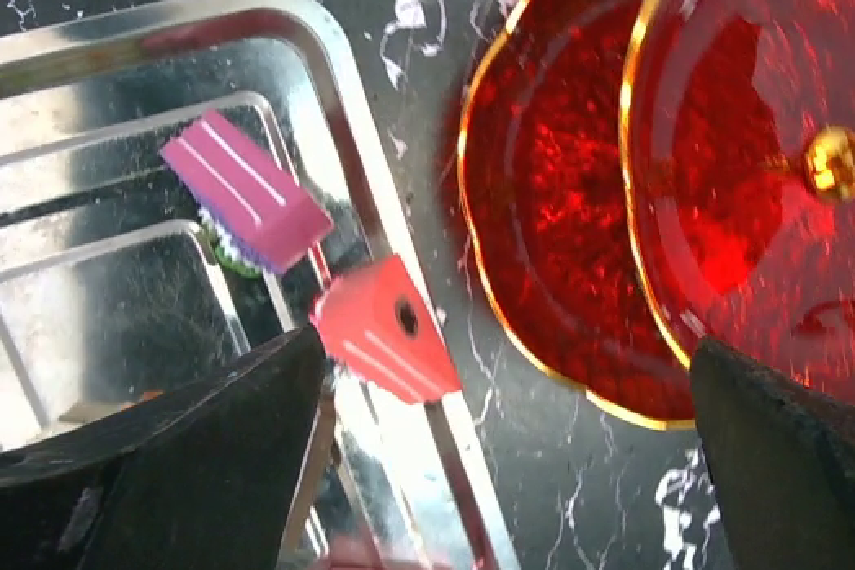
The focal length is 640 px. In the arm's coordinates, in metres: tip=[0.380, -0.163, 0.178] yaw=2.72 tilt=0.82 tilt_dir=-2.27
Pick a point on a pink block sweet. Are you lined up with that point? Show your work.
Pink block sweet: pixel (273, 219)
Spot straight below the gripper: (417, 281)
Offset right in the image: about -0.057 m
Offset up in the image: about 0.028 m
Image right, in the arm's axes = (cos(yaw), sin(yaw)) = (cos(2.72), sin(2.72)) = (-0.912, 0.409)
Image up, in the arm's axes = (-sin(yaw), cos(yaw)) = (-0.409, -0.912)
Move = offset right * image right + offset up * image up = -0.057 * (-0.912, 0.409) + 0.028 * (-0.409, -0.912) = (0.041, -0.049) m
New position = tip + move = (0.380, -0.163) + (0.041, -0.049) = (0.421, -0.212) m
Distance to move = sqrt(0.041^2 + (-0.049)^2) = 0.064 m
Lined up (within 0.02 m)? 0.064 >= 0.02, so no
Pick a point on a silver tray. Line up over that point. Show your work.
Silver tray: pixel (121, 309)
Spot straight below the gripper: (417, 281)
Offset right in the image: about -0.124 m
Offset up in the image: about -0.012 m
Image right, in the arm's axes = (cos(yaw), sin(yaw)) = (cos(2.72), sin(2.72)) = (-0.912, 0.409)
Image up, in the arm's axes = (-sin(yaw), cos(yaw)) = (-0.409, -0.912)
Move = offset right * image right + offset up * image up = -0.124 * (-0.912, 0.409) + (-0.012) * (-0.409, -0.912) = (0.118, -0.040) m
New position = tip + move = (0.380, -0.163) + (0.118, -0.040) = (0.498, -0.203) m
Distance to move = sqrt(0.118^2 + (-0.040)^2) = 0.125 m
Lined up to begin with (within 0.02 m)? 0.125 >= 0.02, so no
